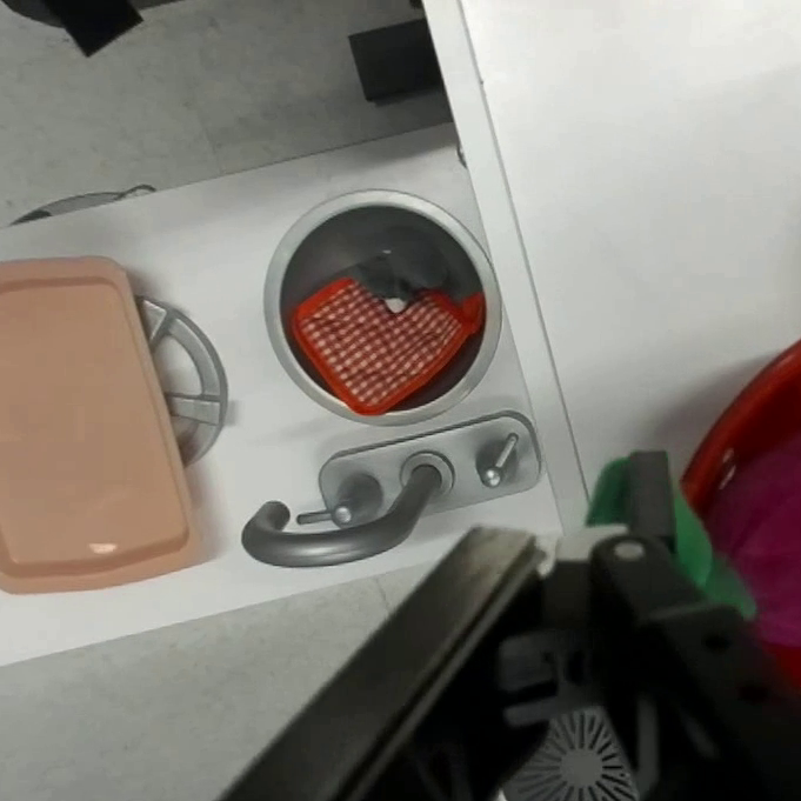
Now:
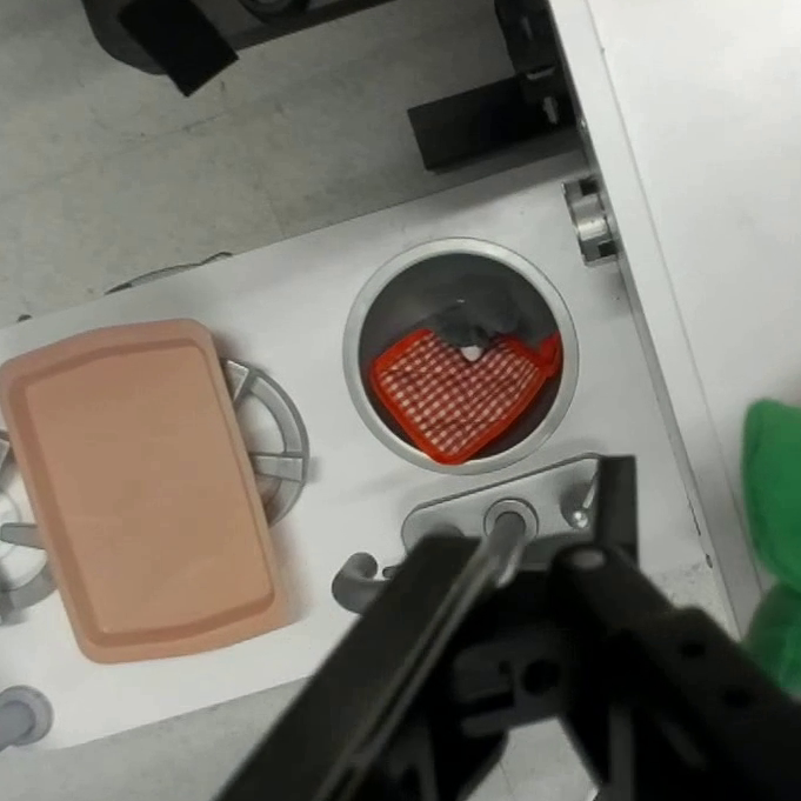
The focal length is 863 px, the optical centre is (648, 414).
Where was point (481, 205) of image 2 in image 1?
[409, 158]
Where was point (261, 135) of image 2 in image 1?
[193, 51]
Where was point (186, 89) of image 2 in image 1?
[87, 49]
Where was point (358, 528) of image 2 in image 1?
[275, 473]
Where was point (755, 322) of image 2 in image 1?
[617, 351]
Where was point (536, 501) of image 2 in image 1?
[454, 456]
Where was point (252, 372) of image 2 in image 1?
[170, 313]
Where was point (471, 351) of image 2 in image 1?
[395, 303]
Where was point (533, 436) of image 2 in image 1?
[453, 392]
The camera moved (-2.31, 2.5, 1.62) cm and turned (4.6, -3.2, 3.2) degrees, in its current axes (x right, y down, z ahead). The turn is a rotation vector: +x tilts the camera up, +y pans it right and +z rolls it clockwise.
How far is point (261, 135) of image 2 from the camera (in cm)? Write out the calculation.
Match in image 1: (193, 51)
Lens distortion: small
With the camera's turn undone = (193, 51) rotated by (-4.6, 3.2, -3.2) degrees = (248, 161)
Disparity in y = 161 − 135 = 26 px
Pixels from centre = 161 − 414 = -253 px
Depth = (focal length × move down − pixels from centre × move ahead) ÷ disparity = (863 × 2.5 − (-253) × 1.62) ÷ 26 = (2157.5 − (-409.86)) ÷ 26 = 2567.36 ÷ 26 = 98.7 cm
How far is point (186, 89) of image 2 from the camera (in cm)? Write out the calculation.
Match in image 1: (87, 49)
Lens distortion: small
With the camera's turn undone = (87, 49) rotated by (-4.6, 3.2, -3.2) degrees = (151, 167)
Disparity in y = 167 − 89 = 78 px
Pixels from centre = 167 − 414 = -247 px
Depth = (focal length × move down − pixels from centre × move ahead) ÷ disparity = (863 × 2.5 − (-247) × 1.62) ÷ 78 = (2157.5 − (-400.14)) ÷ 78 = 2557.64 ÷ 78 = 32.8 cm
